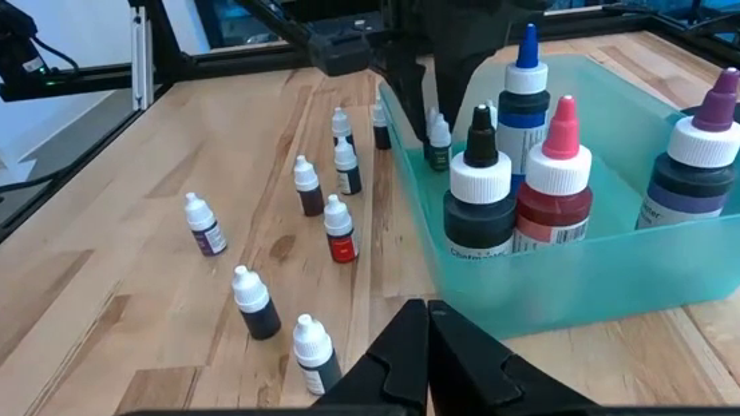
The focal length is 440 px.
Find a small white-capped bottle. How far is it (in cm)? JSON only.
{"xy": [210, 240], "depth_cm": 31.2}
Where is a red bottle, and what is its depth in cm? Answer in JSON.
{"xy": [556, 194], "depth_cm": 19.8}
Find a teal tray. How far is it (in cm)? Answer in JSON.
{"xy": [612, 276], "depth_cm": 20.9}
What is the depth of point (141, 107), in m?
0.591
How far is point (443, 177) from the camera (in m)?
0.370
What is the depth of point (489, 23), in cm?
27.7
